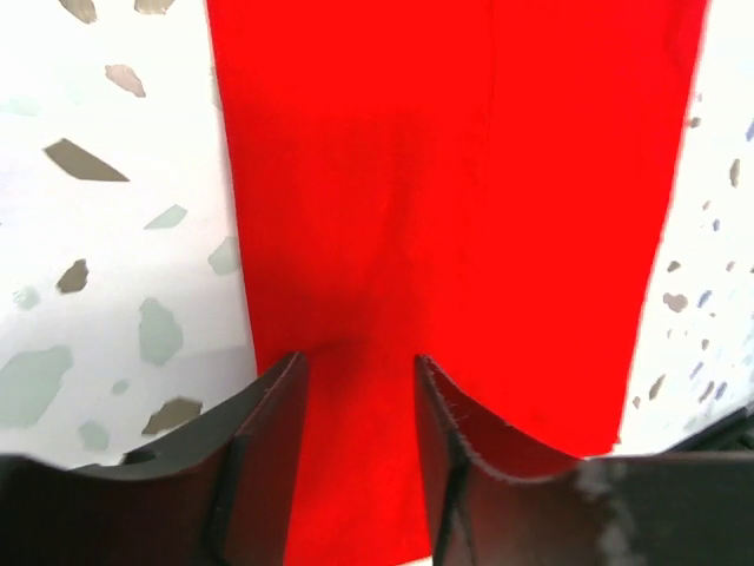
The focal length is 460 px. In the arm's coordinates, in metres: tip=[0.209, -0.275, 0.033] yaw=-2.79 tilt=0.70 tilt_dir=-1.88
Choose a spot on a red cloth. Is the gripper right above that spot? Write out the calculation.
Red cloth: at (454, 165)
Where the gripper would land: (334, 338)
Error right in the image ≈ 0.045 m
Error up in the image ≈ 0.060 m
Image right, in the arm's axes = (cos(yaw), sin(yaw)) = (cos(-2.79), sin(-2.79)) = (-0.939, -0.344)
Image up, in the arm's axes = (-sin(yaw), cos(yaw)) = (0.344, -0.939)
Move = error right × image right + error up × image up = 0.045 × (-0.939, -0.344) + 0.060 × (0.344, -0.939) = (-0.022, -0.072) m
New position = tip + move = (0.209, -0.275) + (-0.022, -0.072) = (0.187, -0.347) m
Distance to move = √((-0.022)² + (-0.072)²) = 0.075 m
Lined up (within 0.02 m)? 0.075 ≥ 0.02, so no
